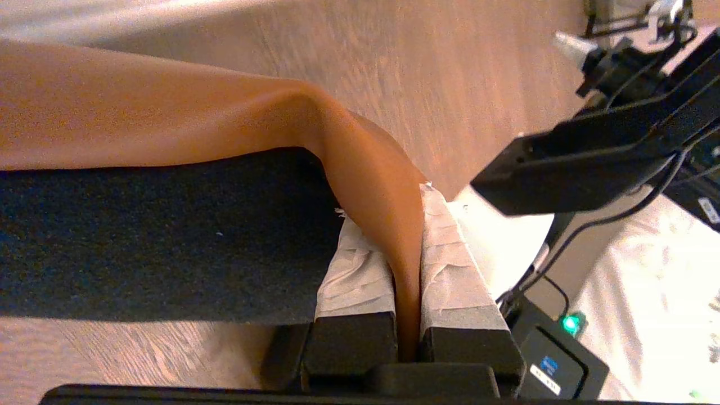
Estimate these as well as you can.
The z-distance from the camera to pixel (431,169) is 102.9cm.
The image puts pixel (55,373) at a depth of 55.9cm.
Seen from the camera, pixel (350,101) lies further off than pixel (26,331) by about 40.8cm.
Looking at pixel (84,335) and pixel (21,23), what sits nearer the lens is pixel (21,23).
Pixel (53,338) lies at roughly 55.7cm from the camera.
